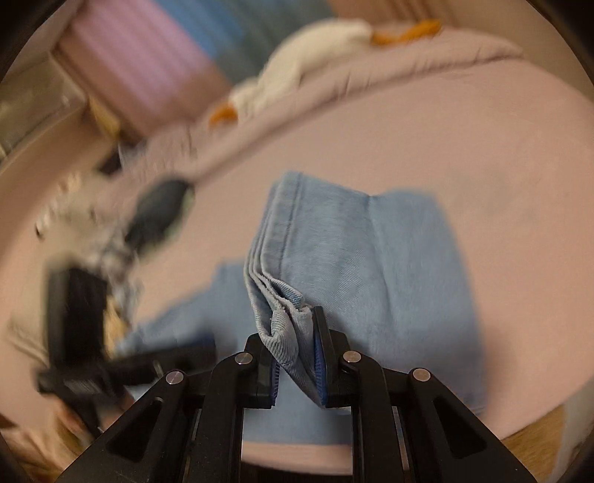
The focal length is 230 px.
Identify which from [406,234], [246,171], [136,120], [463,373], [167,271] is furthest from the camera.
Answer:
[136,120]

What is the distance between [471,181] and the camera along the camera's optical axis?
175 millimetres

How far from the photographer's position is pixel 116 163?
0.94m

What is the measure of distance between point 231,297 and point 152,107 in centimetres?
150.7

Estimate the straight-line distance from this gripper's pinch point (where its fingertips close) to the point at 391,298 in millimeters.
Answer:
70

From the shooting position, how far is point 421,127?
25.8cm

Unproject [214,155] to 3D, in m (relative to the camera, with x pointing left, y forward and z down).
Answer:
(0.237, 0.596, -0.292)

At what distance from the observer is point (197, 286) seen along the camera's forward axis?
335mm

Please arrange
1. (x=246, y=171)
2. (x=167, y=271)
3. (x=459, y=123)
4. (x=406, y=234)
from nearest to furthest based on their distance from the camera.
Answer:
(x=406, y=234), (x=459, y=123), (x=167, y=271), (x=246, y=171)

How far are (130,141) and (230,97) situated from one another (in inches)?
40.89

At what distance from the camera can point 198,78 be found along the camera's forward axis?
95.3 cm

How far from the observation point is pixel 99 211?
2.334 feet

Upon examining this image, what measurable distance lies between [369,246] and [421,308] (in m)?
0.06

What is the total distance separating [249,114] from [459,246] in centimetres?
64.8

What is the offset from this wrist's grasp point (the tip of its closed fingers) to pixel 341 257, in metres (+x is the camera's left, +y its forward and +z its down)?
(-0.032, 0.034, -0.035)

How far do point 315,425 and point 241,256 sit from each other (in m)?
0.24

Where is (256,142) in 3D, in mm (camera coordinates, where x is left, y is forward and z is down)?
(105, 566, -307)

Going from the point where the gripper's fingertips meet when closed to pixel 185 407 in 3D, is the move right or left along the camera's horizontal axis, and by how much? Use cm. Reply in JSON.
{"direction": "left", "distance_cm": 3.6}

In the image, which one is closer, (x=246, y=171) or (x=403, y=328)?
(x=403, y=328)

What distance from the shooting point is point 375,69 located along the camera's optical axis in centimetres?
39.4

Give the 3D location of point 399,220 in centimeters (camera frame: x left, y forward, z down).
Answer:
(-9.1, 18.3, -3.1)

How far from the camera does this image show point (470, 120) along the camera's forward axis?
0.21 m

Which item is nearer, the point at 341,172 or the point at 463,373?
the point at 463,373

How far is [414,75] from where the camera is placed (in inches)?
14.45

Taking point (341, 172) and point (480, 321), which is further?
point (341, 172)

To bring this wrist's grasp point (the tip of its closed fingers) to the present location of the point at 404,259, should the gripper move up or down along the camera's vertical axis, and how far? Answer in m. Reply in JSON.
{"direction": "up", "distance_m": 0.033}

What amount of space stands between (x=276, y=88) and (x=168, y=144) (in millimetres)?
750
